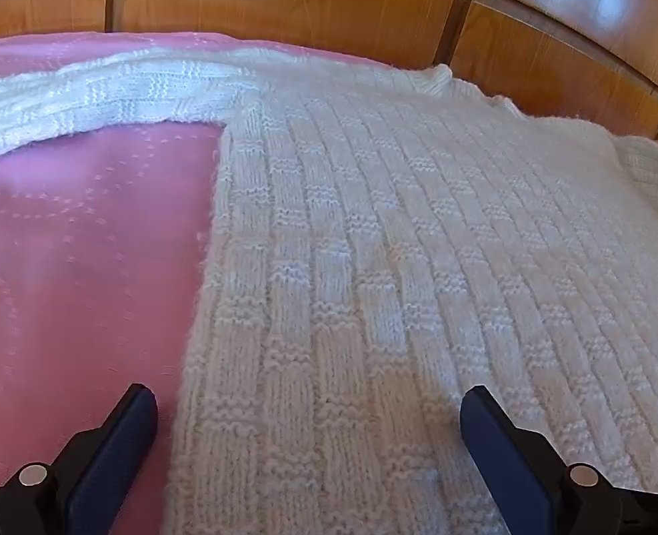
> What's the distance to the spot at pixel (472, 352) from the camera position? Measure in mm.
138
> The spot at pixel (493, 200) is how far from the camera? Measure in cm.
22.2
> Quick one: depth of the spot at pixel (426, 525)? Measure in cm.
9.1
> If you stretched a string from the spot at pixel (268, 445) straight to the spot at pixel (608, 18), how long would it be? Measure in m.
0.603
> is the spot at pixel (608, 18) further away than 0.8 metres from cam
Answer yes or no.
No.
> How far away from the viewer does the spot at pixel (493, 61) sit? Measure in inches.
17.2
